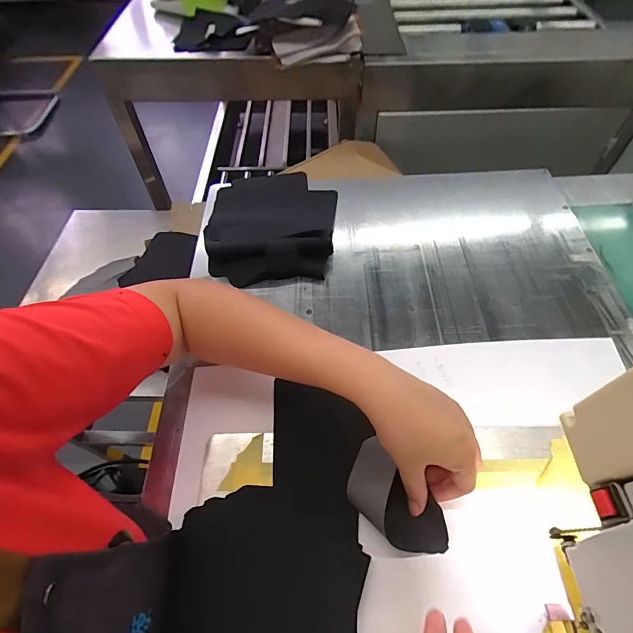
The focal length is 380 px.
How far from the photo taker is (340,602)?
0.949 ft

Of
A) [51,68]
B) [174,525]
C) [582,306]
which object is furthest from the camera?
[51,68]

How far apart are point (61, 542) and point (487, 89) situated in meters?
0.992

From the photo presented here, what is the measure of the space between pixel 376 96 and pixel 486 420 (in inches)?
29.88

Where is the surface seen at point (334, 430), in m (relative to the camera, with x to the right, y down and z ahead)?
(0.017, 0.107, 0.353)

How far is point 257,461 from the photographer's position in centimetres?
35.0

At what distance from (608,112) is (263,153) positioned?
1.291m

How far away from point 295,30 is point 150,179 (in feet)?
2.124

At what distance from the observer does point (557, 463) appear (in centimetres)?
33.8

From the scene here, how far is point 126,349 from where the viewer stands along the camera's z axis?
28.3 cm

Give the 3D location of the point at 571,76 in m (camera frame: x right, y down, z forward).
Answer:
(0.527, -0.495, 0.776)

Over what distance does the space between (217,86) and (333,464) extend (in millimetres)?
792

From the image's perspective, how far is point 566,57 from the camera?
2.487ft

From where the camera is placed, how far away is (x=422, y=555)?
305 millimetres

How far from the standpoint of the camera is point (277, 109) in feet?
5.001

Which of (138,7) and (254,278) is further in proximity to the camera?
(138,7)

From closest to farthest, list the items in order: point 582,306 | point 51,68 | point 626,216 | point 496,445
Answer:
point 496,445
point 582,306
point 626,216
point 51,68

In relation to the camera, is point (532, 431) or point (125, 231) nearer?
point (532, 431)

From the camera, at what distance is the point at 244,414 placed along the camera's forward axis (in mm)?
372

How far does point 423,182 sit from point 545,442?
1.251 ft

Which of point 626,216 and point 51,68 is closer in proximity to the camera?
point 626,216

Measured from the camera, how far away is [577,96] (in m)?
0.806

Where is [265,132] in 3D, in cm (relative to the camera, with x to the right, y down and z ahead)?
(-22.3, -81.2, 165.5)
